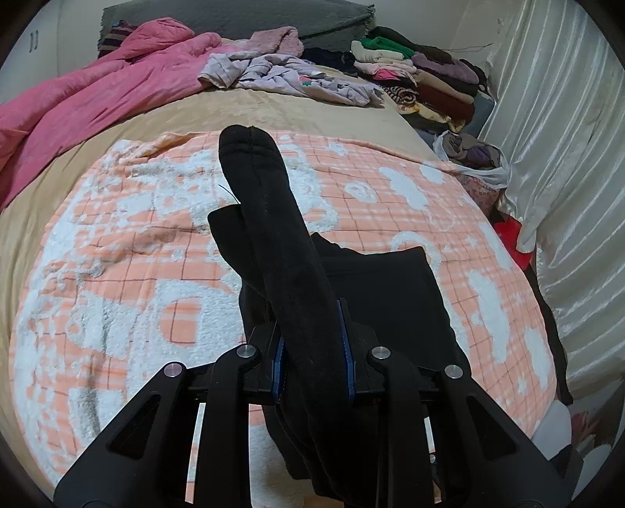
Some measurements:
Nearer to camera: the peach-and-white blanket at (117,274), or point (154,94)? peach-and-white blanket at (117,274)
How far does point (108,253) lie from the point of view of this shot? I need it in cm. Round it. 22
Length of the straight line joining the peach-and-white blanket at (117,274) and point (154,94)? I need it in cm. Round it. 63
What is the direct line distance between point (379,294) and point (430,159)? I need it in cm. Round it. 57
